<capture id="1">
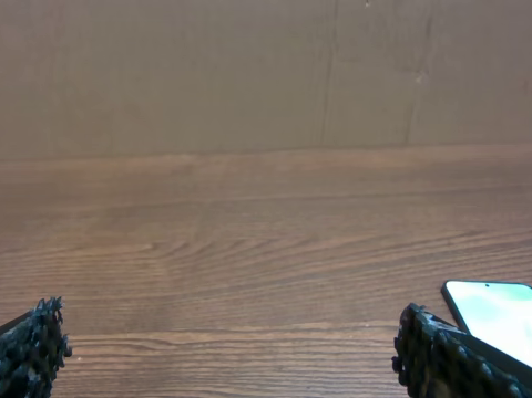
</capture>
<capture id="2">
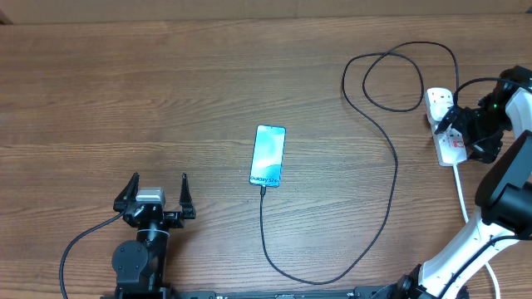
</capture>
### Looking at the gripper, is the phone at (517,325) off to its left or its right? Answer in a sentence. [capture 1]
Compared with the jaws, the phone at (517,325) is off to the right.

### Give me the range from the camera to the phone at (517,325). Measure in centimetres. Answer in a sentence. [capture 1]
The photo places the phone at (517,325) at a depth of 28.0 cm.

